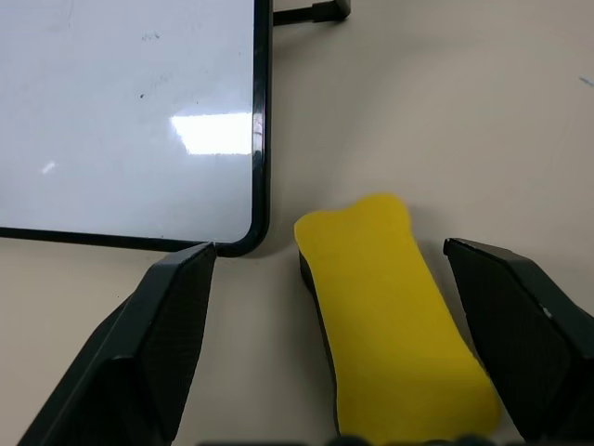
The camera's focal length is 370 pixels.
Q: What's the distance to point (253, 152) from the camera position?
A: About 4.5 inches from the camera.
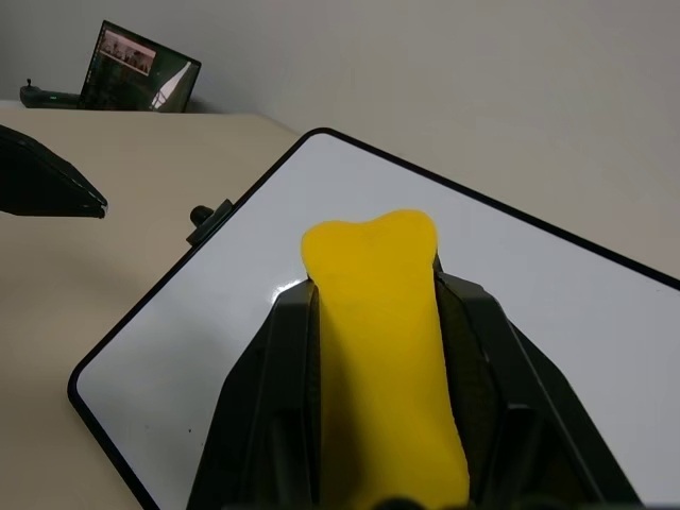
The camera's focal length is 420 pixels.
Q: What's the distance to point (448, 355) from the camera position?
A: About 3.4 inches from the camera.
